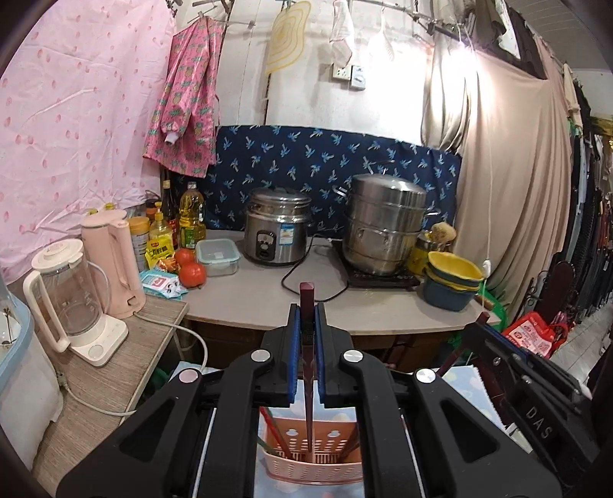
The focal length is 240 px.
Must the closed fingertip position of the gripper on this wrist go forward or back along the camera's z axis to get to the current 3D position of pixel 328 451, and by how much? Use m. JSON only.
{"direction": "forward", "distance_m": 0.149}

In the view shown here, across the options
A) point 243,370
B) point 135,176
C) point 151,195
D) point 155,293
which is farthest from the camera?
point 151,195

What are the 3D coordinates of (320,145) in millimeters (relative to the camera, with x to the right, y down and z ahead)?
(58, -451, 966)

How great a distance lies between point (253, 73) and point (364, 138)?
64.4 cm

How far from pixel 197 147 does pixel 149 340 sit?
0.78 meters

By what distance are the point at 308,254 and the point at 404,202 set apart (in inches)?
18.52

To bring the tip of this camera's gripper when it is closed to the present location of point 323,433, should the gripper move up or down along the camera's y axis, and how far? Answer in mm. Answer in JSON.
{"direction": "down", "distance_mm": 227}

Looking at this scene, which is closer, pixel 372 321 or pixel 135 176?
pixel 372 321

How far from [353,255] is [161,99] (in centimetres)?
96.0

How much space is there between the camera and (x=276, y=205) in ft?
2.59

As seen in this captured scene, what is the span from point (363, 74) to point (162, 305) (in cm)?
125.9

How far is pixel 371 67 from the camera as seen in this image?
2.990 ft

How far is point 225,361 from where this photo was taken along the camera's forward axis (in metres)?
0.77

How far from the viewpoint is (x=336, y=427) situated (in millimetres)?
251

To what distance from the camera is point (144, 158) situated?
27.78 inches

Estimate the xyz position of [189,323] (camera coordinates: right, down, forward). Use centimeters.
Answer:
(-40.0, 25.5, 70.5)

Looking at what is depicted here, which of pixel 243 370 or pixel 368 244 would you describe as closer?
pixel 243 370

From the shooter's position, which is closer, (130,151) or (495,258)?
(130,151)

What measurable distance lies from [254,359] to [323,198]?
1.04 meters

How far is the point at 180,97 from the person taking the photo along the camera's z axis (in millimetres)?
663

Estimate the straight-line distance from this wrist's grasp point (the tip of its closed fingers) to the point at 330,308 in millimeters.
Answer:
570

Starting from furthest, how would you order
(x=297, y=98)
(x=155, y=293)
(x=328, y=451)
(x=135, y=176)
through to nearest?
(x=297, y=98) > (x=135, y=176) > (x=155, y=293) > (x=328, y=451)

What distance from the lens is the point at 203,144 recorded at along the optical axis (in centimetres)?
85.1

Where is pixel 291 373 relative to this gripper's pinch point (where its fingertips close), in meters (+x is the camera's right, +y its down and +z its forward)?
(-0.005, 0.009, -0.056)

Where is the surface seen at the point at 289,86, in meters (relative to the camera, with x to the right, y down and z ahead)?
(-0.084, -0.789, 0.950)

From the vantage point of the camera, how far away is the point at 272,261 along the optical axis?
0.84m

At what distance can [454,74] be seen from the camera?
762 millimetres
